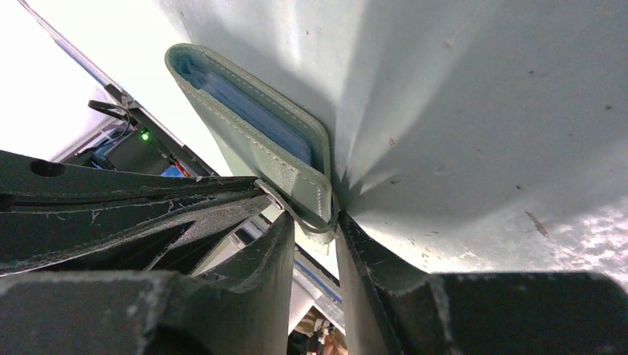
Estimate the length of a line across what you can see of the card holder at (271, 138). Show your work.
True size: about 7.9 cm
Edges: (166, 51), (333, 198)
Size in pixels = sqrt((333 - 166)^2 + (198 - 51)^2) = 222 px
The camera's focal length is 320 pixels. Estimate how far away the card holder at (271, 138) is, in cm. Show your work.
Distance = focal length * true size / size in pixels = 320 * 7.9 / 222 = 11.4 cm
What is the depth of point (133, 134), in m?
0.399
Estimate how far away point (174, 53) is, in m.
0.114
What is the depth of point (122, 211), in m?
0.109
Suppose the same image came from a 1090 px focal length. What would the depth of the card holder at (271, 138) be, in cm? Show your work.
Distance = focal length * true size / size in pixels = 1090 * 7.9 / 222 = 38.8 cm
